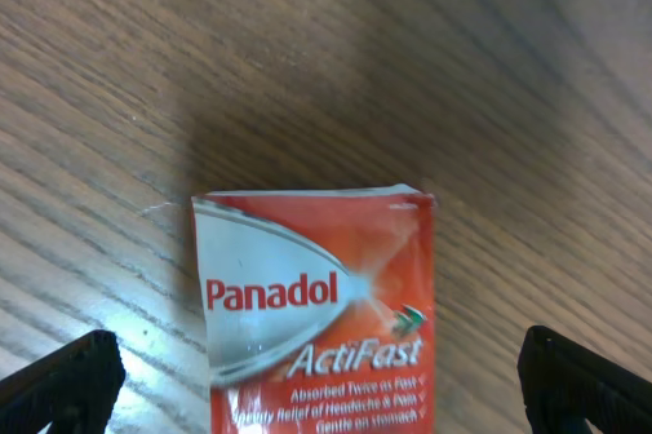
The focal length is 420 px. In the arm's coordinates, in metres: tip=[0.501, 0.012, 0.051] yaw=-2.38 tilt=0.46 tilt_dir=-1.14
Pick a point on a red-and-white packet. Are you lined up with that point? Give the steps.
Red-and-white packet: pixel (316, 257)
Going straight down, the gripper lands at: (294, 320)
Error right in the image ≈ 0.007 m
Error up in the image ≈ 0.017 m
Image right, in the arm's axes = (cos(yaw), sin(yaw)) = (cos(-2.38), sin(-2.38)) = (-0.724, -0.690)
Image up, in the arm's axes = (-sin(yaw), cos(yaw)) = (0.690, -0.724)
Move = error right × image right + error up × image up = 0.007 × (-0.724, -0.690) + 0.017 × (0.690, -0.724) = (0.007, -0.017) m
New position = tip + move = (0.501, 0.012) + (0.007, -0.017) = (0.508, -0.005) m
Distance to move = √(0.007² + (-0.017)²) = 0.018 m
Lined up (within 0.02 m)? 0.018 < 0.02, so yes
